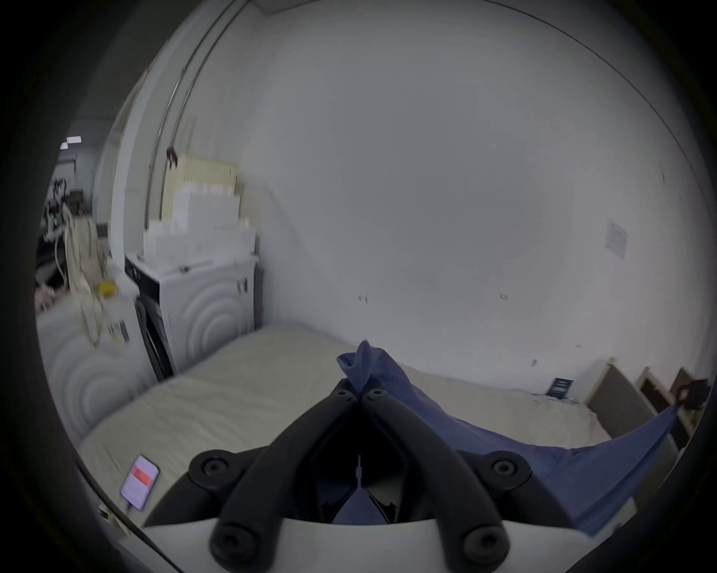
pixel (269,182) z-depth (centimeters) = 105.3
depth of pixel (252,300) (centimeters) = 108.4
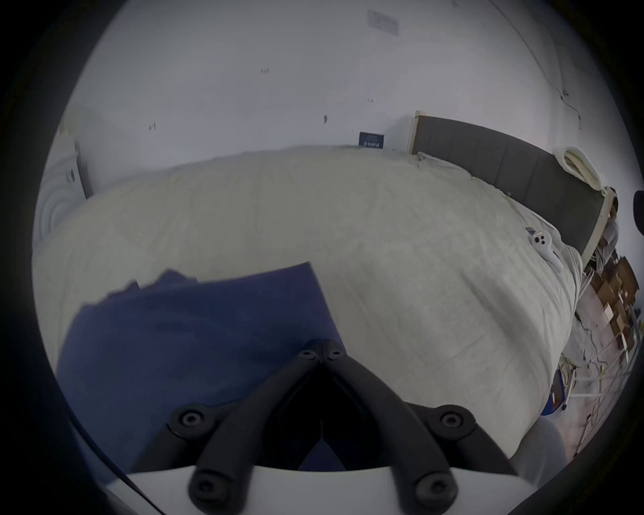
pixel (296,122) z-depth (centimeters) = 84.9
depth of pixel (428,241) (centimeters) = 24.9
